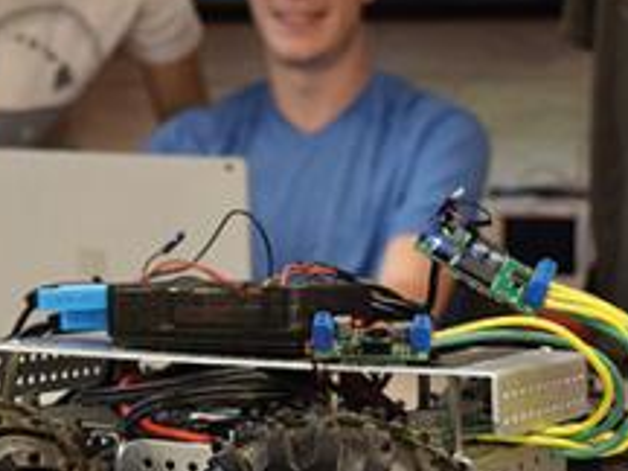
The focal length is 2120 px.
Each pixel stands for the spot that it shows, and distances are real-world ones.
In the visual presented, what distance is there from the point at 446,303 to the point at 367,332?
250 millimetres

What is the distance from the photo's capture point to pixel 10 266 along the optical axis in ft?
6.21

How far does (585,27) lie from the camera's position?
2414 millimetres

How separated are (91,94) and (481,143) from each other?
134cm

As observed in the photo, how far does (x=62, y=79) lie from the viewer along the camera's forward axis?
2651mm

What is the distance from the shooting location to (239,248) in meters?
1.82

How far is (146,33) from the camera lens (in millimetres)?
2750

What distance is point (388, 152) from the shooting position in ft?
7.67

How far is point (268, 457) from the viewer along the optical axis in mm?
738

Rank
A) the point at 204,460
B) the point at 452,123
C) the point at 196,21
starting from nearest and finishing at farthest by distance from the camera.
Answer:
the point at 204,460 → the point at 452,123 → the point at 196,21

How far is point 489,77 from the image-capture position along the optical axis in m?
3.25

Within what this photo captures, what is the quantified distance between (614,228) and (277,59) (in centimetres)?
42

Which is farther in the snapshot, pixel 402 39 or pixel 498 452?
pixel 402 39

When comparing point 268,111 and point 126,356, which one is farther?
point 268,111

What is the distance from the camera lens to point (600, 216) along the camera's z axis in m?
2.33

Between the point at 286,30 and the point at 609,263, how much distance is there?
44cm

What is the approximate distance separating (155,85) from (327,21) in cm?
50

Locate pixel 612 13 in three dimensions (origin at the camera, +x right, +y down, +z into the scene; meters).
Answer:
(0.31, -0.24, 2.28)

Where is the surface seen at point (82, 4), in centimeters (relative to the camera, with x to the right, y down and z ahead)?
(-29, -29, 263)

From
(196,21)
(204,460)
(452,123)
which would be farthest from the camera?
(196,21)

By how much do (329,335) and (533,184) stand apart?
7.89 feet

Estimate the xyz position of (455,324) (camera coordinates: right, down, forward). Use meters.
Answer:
(0.06, 0.04, 0.94)

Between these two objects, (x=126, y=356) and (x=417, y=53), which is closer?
(x=126, y=356)
